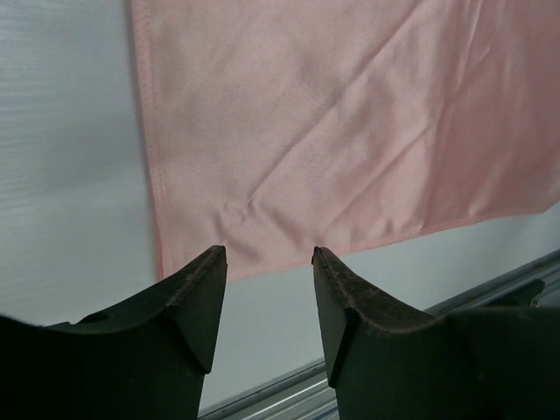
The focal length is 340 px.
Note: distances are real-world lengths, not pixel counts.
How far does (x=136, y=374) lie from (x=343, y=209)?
20.3 cm

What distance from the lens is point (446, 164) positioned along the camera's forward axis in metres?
0.31

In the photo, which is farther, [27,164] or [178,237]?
[178,237]

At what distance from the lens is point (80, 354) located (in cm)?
6.7

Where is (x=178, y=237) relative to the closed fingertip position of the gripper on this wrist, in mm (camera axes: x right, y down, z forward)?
(-59, -2, 62)

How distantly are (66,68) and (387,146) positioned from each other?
0.21 meters

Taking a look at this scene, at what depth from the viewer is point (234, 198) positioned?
219 millimetres

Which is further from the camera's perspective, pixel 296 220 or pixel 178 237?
pixel 296 220

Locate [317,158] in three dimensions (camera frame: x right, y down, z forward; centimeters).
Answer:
(2.4, -3.9, 23.8)

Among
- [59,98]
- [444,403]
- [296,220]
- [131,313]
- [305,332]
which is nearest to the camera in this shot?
[444,403]

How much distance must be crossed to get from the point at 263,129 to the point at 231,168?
1.22 inches

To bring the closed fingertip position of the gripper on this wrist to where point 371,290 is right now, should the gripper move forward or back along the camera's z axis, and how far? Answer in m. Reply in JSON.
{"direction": "back", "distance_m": 0.040}

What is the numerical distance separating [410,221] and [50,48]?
28.8cm

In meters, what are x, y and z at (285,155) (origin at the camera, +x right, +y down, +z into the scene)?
(0.002, -0.039, 0.224)

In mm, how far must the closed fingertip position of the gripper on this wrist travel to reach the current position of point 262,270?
110

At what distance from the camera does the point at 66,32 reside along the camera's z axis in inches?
5.76

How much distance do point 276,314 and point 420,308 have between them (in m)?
0.22

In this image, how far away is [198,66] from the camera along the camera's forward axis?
0.580ft

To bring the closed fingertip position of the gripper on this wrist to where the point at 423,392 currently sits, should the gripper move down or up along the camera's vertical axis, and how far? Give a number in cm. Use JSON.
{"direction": "down", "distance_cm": 2.1}

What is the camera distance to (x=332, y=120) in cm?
23.0

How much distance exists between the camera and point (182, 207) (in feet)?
0.67

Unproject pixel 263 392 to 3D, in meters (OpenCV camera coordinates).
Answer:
(-0.018, 0.167, 0.320)

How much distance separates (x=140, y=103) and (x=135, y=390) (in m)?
0.14

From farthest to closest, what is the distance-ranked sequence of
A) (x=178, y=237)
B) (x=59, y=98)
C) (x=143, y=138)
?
(x=178, y=237), (x=143, y=138), (x=59, y=98)

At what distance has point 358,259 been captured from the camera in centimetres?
12.8

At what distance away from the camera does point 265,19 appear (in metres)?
0.18
